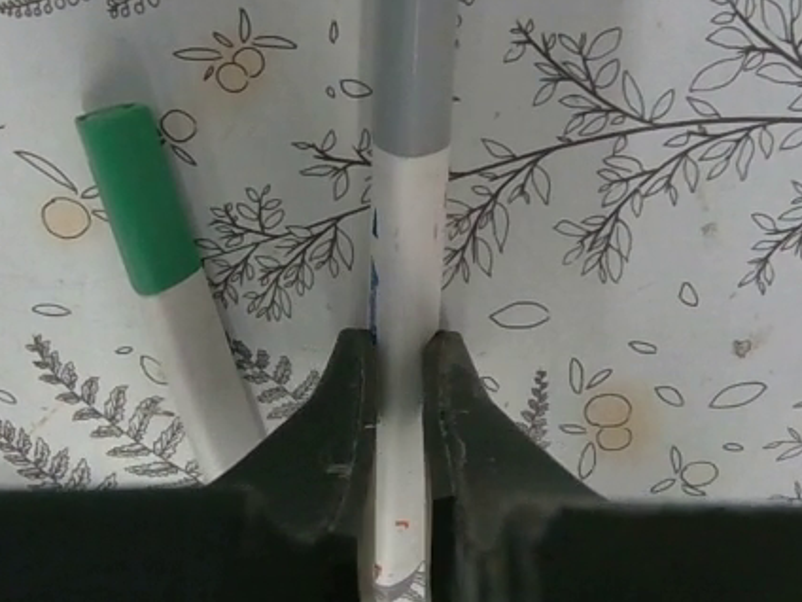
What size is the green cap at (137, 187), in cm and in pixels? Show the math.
Physical span ≈ 3.1 cm
Edge pixels: (111, 109), (170, 287)
Span in the image = √((170 - 111)² + (287 - 109)²) = 188 px
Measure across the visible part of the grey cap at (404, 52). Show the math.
Physical span ≈ 1.2 cm
Edge pixels: (378, 52), (453, 54)
Span in the image = √((453 - 378)² + (54 - 52)²) = 75 px
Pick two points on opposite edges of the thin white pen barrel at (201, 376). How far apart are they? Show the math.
Physical span ≈ 1.3 cm
Edge pixels: (168, 389), (233, 364)
Span in the image = √((233 - 168)² + (389 - 364)²) = 70 px
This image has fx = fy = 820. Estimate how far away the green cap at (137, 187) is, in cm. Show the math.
Distance = focal length × physical span / span in the image = 820 × 3.1 / 188 = 13.5 cm
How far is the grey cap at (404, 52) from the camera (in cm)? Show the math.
Distance = focal length × physical span / span in the image = 820 × 1.2 / 75 = 13.1 cm
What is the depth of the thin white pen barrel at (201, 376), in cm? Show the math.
Distance = focal length × physical span / span in the image = 820 × 1.3 / 70 = 15.2 cm
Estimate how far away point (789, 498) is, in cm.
16.4
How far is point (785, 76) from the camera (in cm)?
13.3
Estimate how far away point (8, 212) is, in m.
0.14
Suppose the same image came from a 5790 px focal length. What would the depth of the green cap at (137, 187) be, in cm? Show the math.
Distance = focal length × physical span / span in the image = 5790 × 3.1 / 188 = 95.5 cm
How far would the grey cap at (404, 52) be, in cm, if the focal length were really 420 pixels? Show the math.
Distance = focal length × physical span / span in the image = 420 × 1.2 / 75 = 6.7 cm
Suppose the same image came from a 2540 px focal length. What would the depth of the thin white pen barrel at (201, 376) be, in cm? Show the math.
Distance = focal length × physical span / span in the image = 2540 × 1.3 / 70 = 47.2 cm
